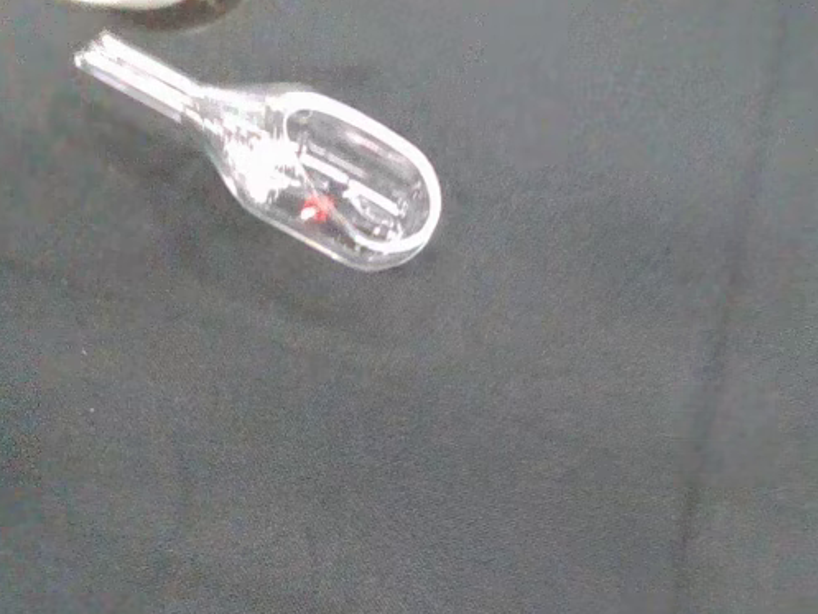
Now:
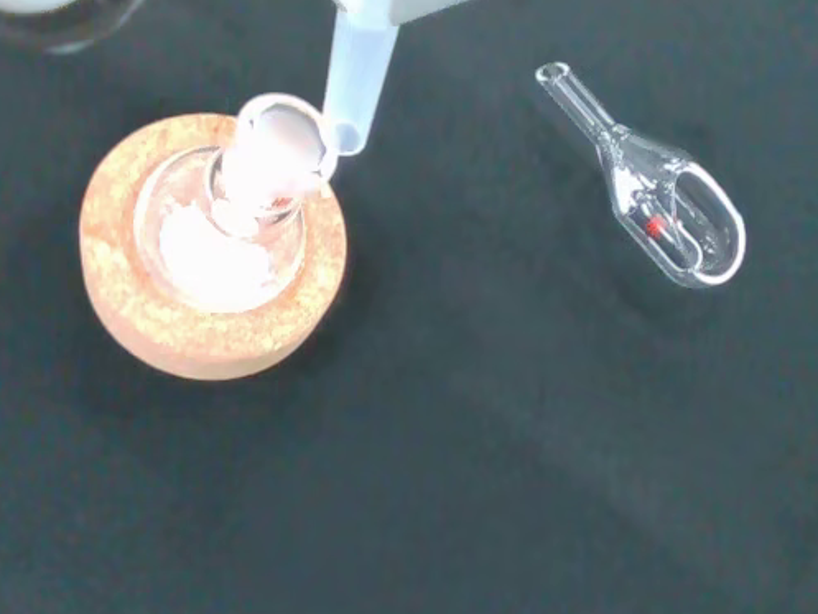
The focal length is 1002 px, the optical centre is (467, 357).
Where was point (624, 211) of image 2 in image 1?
[261, 199]
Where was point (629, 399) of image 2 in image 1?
[332, 449]
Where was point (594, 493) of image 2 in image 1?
[305, 607]
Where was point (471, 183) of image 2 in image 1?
[12, 226]
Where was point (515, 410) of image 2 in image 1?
[145, 523]
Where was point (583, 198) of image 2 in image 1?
[197, 199]
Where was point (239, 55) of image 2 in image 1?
out of view
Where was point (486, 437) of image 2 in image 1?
[100, 579]
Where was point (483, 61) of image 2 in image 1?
[5, 69]
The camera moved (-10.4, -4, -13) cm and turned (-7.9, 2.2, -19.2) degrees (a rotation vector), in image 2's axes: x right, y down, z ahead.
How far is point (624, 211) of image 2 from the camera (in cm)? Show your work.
Match in image 1: (261, 199)
Lens distortion: small
With the camera's turn undone = (261, 199) rotated by (7.9, -2.2, 19.2) degrees = (303, -15)
Parallax in x = 303 - 624 = -321 px
Pixels from centre = 303 - 467 = -164 px
Depth = (focal length * move right - pixels from centre * move ahead) / parallax = (1002 * (-10.4) - (-164) * (-13)) / (-321) = (-10420.8 - 2132) / (-321) = -12552.8 / (-321) = 39.1 cm
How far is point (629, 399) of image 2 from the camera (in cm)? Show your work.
Match in image 1: (332, 449)
Lens distortion: small
With the camera's turn undone = (332, 449) rotated by (7.9, -2.2, 19.2) degrees = (293, 257)
Parallax in x = 293 - 629 = -336 px
Pixels from centre = 293 - 467 = -174 px
Depth = (focal length * move right - pixels from centre * move ahead) / parallax = (1002 * (-10.4) - (-174) * (-13)) / (-336) = (-10420.8 - 2262) / (-336) = -12682.8 / (-336) = 37.7 cm
